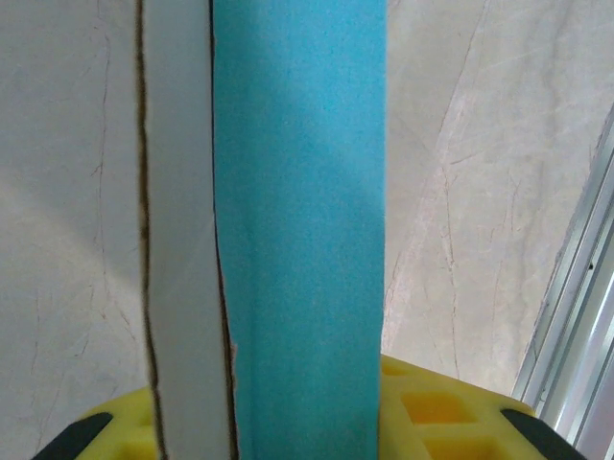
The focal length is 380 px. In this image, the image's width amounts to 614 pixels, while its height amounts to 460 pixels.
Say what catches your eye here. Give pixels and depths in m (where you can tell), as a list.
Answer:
- blue panel [302, 240]: 0.058 m
- white inner panel [177, 240]

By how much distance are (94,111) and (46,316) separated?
105 mm

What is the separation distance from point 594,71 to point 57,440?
0.916ft

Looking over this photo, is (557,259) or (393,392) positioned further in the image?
(557,259)

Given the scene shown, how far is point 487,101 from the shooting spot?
0.203 metres

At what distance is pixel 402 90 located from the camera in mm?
197

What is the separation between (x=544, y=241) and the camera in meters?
0.214

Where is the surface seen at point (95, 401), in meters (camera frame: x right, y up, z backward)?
(-0.107, -0.089, -0.195)

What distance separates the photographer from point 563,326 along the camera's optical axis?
0.221 meters

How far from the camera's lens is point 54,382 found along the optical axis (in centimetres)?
19.1

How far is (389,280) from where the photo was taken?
0.677 feet

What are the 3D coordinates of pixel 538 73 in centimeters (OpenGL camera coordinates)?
(13.0, 8.7, -20.5)

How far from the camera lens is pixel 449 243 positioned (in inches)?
8.19

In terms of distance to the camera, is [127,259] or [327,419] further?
[127,259]

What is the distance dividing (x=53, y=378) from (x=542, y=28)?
0.319 meters

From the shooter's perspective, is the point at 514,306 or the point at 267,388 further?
the point at 514,306

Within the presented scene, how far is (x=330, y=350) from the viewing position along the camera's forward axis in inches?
2.33
